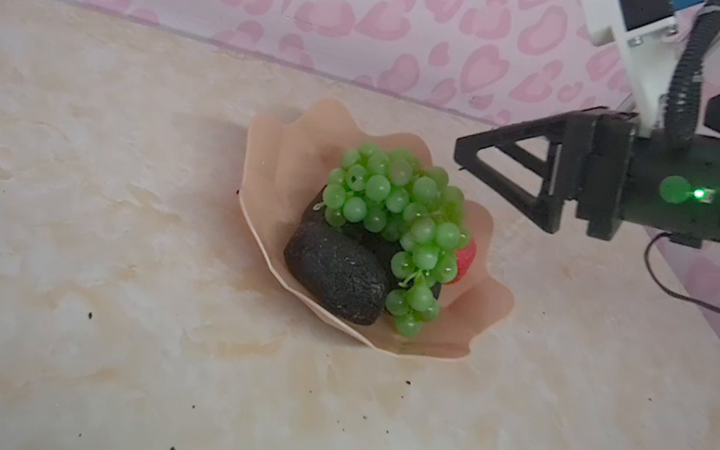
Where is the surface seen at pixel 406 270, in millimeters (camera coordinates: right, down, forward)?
(33, 30, 438)

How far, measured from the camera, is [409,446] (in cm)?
43.6

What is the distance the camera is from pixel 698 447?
2.015 feet

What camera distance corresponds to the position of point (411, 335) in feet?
1.491

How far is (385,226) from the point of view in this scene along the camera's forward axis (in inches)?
18.20

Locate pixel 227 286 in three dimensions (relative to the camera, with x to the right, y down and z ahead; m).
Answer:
(-0.102, 0.042, 0.438)

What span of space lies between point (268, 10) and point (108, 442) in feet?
1.560

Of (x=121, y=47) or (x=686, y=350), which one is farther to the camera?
(x=686, y=350)

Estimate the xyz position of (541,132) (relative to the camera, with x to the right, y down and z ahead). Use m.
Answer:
(0.104, -0.051, 0.343)

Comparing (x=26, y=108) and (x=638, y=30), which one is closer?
(x=638, y=30)

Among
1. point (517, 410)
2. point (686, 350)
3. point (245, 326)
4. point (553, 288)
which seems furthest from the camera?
point (686, 350)

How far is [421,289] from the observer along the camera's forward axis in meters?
0.433

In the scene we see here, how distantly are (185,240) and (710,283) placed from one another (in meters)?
0.753

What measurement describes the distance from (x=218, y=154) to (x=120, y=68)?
0.397 ft

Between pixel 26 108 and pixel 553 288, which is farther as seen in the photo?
pixel 553 288

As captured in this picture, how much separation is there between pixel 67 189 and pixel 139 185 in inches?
2.13

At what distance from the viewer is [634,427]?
0.583m

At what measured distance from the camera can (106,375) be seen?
1.154 ft

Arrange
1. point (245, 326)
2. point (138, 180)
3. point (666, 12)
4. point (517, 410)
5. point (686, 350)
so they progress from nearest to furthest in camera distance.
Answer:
point (666, 12)
point (245, 326)
point (138, 180)
point (517, 410)
point (686, 350)

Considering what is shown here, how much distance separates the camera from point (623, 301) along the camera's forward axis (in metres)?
0.722

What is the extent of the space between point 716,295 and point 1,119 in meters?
0.893

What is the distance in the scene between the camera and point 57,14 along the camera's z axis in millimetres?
527
